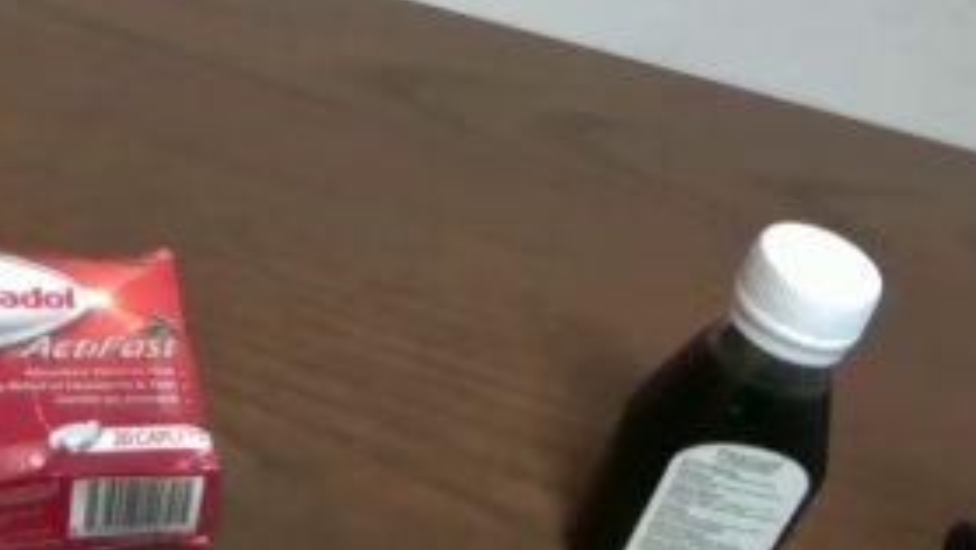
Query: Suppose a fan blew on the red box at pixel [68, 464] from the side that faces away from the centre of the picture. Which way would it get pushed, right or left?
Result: Right
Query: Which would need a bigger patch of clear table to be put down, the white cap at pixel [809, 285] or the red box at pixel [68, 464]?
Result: The red box
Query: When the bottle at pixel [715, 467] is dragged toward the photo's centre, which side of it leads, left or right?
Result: Left
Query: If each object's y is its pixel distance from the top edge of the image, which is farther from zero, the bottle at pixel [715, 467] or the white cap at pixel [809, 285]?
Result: The bottle
